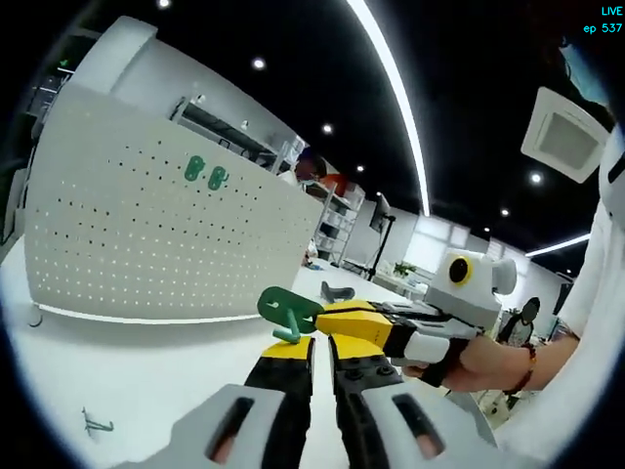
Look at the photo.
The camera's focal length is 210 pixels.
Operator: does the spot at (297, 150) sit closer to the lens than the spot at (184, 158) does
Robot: No.
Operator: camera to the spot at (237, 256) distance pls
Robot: 43.1 cm.
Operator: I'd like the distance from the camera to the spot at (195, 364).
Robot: 26.6 cm.
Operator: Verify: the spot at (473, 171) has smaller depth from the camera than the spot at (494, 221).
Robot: Yes.
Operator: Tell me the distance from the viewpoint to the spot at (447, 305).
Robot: 15.9 cm.
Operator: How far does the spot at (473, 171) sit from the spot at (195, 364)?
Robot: 412.3 cm.
